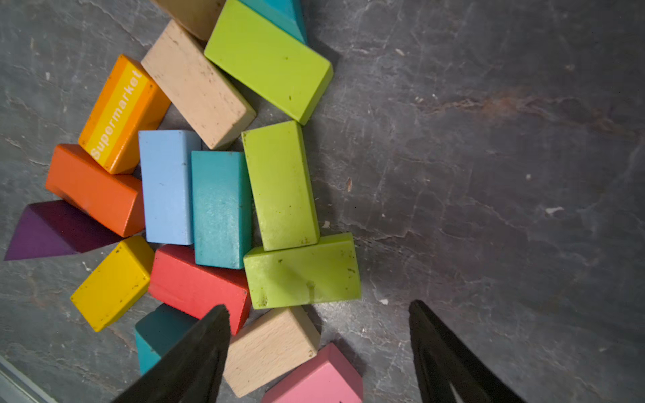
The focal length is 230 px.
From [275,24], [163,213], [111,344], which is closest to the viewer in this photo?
[275,24]

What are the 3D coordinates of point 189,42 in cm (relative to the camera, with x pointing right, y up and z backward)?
(-6.6, 7.3, -11.6)

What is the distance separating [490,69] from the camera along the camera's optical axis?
0.358 ft

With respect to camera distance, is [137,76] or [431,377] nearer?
[431,377]

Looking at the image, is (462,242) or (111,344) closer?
(462,242)

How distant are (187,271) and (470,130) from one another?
17.0 cm

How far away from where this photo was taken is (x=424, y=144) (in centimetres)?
11.7

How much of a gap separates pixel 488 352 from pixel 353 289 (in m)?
0.083

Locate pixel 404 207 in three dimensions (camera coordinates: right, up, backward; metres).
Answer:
(0.047, -0.006, -0.122)

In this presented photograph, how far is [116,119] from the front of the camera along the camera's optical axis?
0.128 meters

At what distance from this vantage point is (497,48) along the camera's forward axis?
108mm

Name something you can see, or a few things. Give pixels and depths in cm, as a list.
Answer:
- lime-green rectangular block [301, 270]: 12.0 cm

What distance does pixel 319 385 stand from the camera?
128 mm

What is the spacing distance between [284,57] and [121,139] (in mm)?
103

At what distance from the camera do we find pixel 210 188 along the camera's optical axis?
0.404 ft

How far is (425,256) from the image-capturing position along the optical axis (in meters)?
0.123

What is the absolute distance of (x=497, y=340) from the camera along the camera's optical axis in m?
0.122

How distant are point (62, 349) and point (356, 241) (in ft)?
0.782
